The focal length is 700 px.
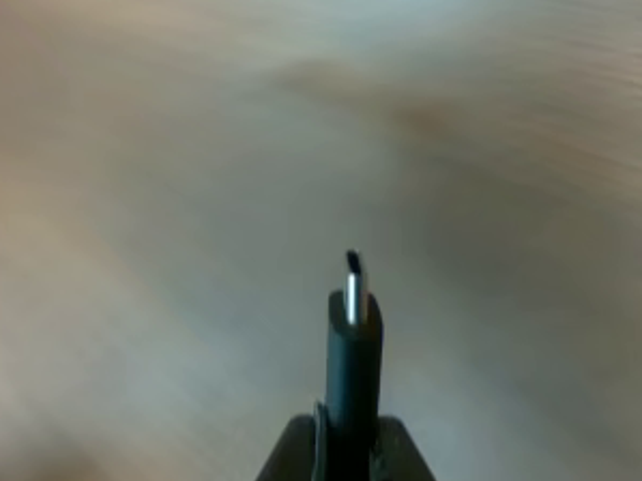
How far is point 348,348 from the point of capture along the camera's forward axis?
3.67 inches

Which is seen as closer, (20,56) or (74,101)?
(74,101)

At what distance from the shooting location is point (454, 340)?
0.25 meters

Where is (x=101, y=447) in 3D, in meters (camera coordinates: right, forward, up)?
(-0.119, 0.392, -0.112)

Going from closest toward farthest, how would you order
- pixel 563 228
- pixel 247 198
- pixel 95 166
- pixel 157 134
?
1. pixel 563 228
2. pixel 247 198
3. pixel 157 134
4. pixel 95 166

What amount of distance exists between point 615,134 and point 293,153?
131mm

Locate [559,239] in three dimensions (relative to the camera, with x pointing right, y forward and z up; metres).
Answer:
(0.076, 0.220, 0.000)

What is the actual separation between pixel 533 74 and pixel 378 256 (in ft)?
0.29

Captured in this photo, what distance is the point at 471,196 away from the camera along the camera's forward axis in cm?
23.9

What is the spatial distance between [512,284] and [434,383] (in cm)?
4.8

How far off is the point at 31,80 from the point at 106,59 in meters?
0.08

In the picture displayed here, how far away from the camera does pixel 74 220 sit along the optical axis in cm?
39.7

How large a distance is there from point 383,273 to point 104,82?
201 mm

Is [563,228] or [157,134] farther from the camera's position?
[157,134]

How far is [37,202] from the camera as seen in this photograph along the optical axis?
421 millimetres

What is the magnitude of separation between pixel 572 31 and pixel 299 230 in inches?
5.24

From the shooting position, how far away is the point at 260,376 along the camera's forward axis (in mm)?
310

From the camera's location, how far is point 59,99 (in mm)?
400

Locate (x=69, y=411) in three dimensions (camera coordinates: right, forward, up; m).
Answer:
(-0.143, 0.411, -0.097)

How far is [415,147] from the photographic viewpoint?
0.25 meters

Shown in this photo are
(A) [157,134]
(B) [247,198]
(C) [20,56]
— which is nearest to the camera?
(B) [247,198]

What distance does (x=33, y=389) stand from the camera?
436 mm

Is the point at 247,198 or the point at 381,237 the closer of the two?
the point at 381,237
